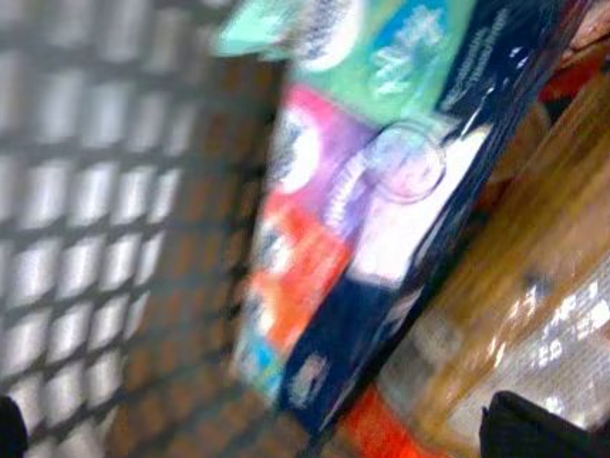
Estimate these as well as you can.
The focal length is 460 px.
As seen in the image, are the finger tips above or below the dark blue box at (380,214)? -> below
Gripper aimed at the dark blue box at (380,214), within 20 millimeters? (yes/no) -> no
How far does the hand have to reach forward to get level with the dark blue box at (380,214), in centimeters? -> 10.6
